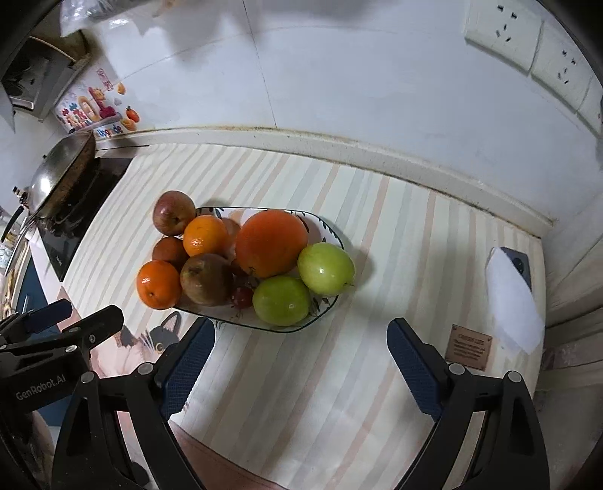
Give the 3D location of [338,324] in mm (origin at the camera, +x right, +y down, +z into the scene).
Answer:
(45, 81, 263)

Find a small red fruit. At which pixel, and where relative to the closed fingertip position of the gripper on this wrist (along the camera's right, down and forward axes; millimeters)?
(242, 297), offset (-67, 11, 130)

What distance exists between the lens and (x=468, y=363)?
21.4 cm

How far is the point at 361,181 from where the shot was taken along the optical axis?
34.6 centimetres

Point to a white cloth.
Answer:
[513, 305]

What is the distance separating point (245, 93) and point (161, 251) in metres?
0.281

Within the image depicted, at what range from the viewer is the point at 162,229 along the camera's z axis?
0.906 feet

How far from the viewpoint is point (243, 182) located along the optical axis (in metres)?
0.377

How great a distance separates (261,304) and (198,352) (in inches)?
5.25

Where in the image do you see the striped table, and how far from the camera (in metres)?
[377,264], 0.287 metres

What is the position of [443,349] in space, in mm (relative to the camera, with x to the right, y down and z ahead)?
(175, 115, 229)

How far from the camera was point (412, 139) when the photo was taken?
279 mm

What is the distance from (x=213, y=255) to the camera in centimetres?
25.8

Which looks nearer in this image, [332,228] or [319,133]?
[332,228]

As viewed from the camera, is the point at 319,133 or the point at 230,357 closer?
the point at 230,357

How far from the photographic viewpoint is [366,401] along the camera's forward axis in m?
0.219

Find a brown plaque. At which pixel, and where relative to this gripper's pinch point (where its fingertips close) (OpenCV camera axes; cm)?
[468, 348], offset (21.4, 8.1, 9.3)

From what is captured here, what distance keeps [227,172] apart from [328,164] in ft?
0.604

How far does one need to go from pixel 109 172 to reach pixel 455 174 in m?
0.856

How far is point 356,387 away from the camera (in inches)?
8.99

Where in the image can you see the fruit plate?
(332,234)

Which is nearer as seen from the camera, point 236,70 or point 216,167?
point 236,70
